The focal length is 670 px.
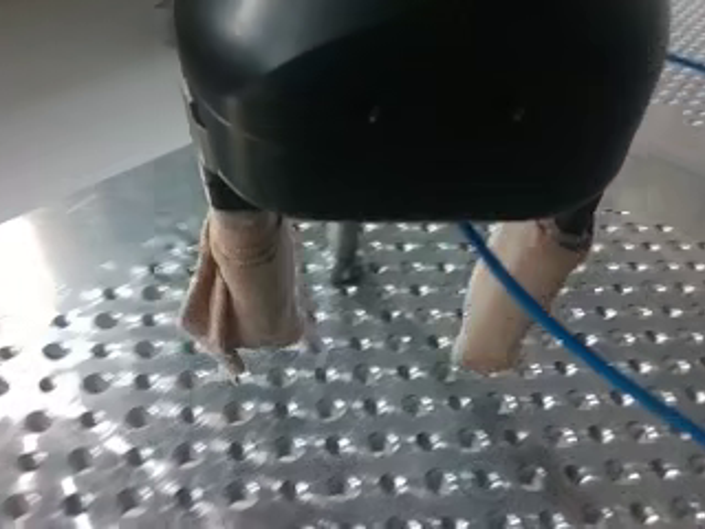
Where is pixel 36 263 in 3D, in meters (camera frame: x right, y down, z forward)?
(-0.116, 0.000, 0.246)

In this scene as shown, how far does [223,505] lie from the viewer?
17.8cm

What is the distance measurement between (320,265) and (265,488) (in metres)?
0.102

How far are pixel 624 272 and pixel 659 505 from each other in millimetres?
115

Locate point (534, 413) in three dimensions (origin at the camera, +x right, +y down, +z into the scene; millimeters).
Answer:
(59, 48, 216)

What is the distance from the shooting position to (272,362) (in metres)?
0.221

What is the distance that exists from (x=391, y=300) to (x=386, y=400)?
0.049m

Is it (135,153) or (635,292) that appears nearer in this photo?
(635,292)

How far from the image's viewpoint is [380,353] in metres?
0.229

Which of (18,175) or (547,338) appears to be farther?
(18,175)

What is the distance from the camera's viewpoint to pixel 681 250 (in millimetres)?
302

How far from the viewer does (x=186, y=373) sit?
0.213 metres

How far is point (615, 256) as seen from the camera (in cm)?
29.1

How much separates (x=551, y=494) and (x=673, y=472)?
0.043 m

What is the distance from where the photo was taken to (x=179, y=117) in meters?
0.351

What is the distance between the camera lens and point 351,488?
0.187m

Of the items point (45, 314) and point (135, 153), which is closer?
point (45, 314)

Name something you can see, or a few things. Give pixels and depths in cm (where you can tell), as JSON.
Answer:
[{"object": "cable", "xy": [631, 391]}, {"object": "thin post", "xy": [349, 247], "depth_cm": 25.3}]
